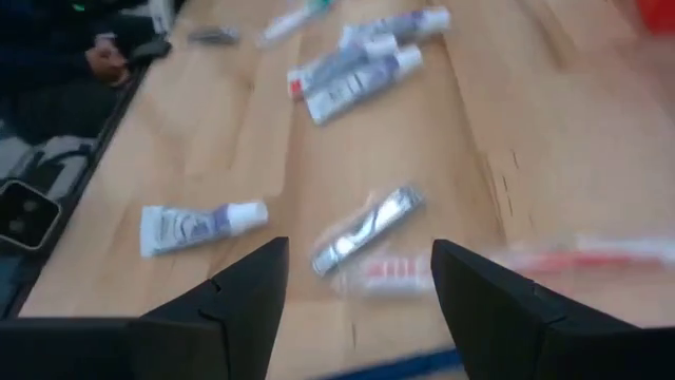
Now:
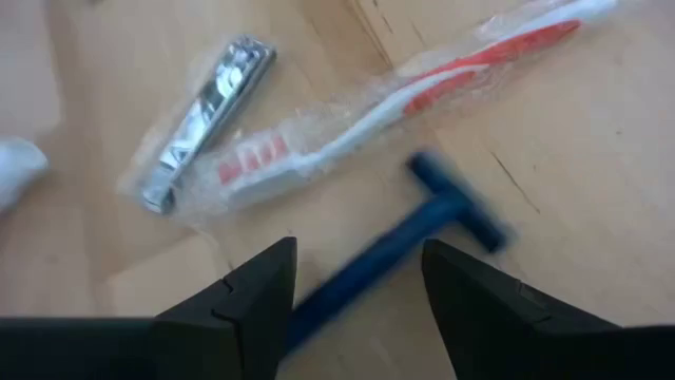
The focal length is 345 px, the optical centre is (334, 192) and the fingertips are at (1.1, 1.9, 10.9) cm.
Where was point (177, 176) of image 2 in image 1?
[342, 259]
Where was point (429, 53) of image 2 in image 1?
[537, 240]
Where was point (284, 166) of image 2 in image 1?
[409, 283]
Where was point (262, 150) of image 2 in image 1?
[399, 266]
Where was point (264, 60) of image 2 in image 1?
[417, 205]
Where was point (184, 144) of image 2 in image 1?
[353, 237]
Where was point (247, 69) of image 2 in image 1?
[405, 207]
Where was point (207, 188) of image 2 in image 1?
[357, 274]
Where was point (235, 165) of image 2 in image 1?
[380, 268]
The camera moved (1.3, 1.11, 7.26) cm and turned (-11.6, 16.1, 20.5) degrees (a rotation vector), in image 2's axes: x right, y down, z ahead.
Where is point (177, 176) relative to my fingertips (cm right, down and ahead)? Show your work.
Same point in image 1: (342, 259)
Lens distortion: small
With the camera's turn undone = (342, 259) rotated by (11.6, -16.1, -20.5) degrees = (257, 201)
Disparity in x = 257 - 177 = 80 px
Pixels from centre = 257 - 334 = -77 px
Depth = (focal length * move right - pixels from centre * move ahead) / disparity = (345 * 1.3 - (-77) * 7.26) / 80 = (448.5 - (-559.02)) / 80 = 1007.52 / 80 = 12.6 cm
Right of the camera = (x - centre x) * depth / focal length = (177 - 334) * 12.6 / 345 = -5.7 cm
Down from the camera = (y - centre y) * depth / focal length = (176 - 192) * 12.6 / 345 = -0.6 cm
Offset = (right, down, depth) - fingertips = (-5.7, -0.6, 12.6) - (1.1, 1.9, 10.9) = (-6.8, -2.5, 1.7) cm
Would closing now pinch that exact spot? no
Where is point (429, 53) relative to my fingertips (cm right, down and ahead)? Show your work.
Same point in image 1: (537, 240)
Lens distortion: small
With the camera's turn undone = (537, 240) rotated by (11.6, -16.1, -20.5) degrees = (417, 119)
Disparity in y = 119 - 53 = 66 px
Pixels from centre = 119 - 192 = -73 px
Depth = (focal length * move down - pixels from centre * move ahead) / disparity = (345 * 1.11 - (-73) * 7.26) / 66 = (382.95 - (-529.98)) / 66 = 912.93 / 66 = 13.8 cm
Right of the camera = (x - centre x) * depth / focal length = (429 - 334) * 13.8 / 345 = 3.8 cm
Down from the camera = (y - centre y) * depth / focal length = (53 - 192) * 13.8 / 345 = -5.6 cm
Offset = (right, down, depth) - fingertips = (3.8, -5.6, 13.8) - (1.1, 1.9, 10.9) = (2.7, -7.5, 2.9) cm
Would closing now pinch that exact spot? no
